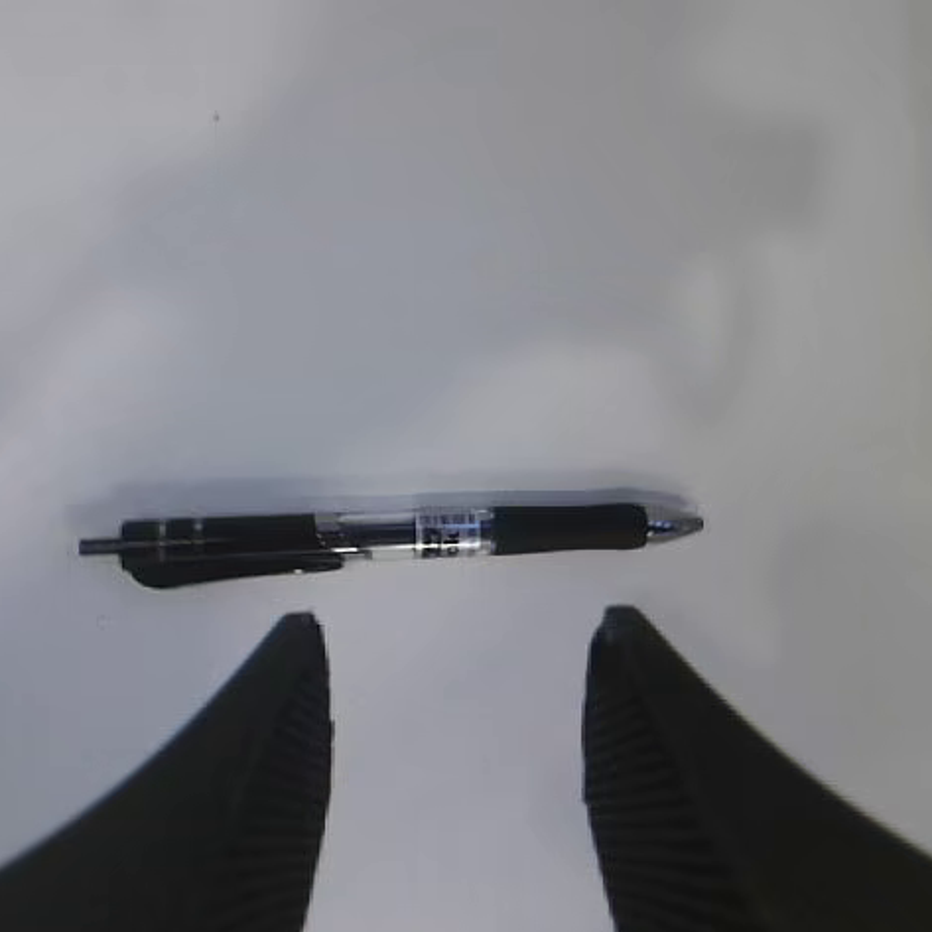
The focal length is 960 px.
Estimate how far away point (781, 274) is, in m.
0.242
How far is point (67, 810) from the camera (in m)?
0.229
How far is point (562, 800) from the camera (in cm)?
25.2
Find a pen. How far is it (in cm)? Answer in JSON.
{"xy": [168, 552], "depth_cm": 21.5}
